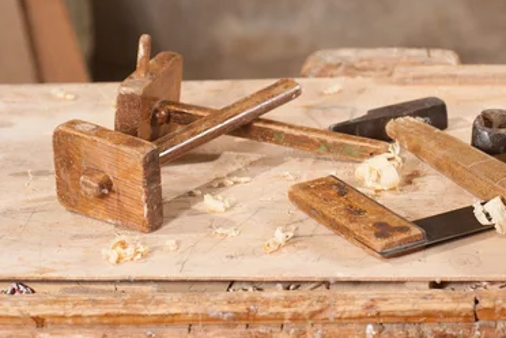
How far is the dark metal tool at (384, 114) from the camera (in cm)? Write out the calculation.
Opposite edges: (331, 130), (446, 105)
True size across the line of sight ≈ 9.2 cm
Size in pixels = √((446 − 331)² + (130 − 105)²) = 118 px
Focal length ≈ 2580 px
Depth = focal length × true size ÷ size in pixels = 2580 × 9.2 ÷ 118 = 201.2 cm
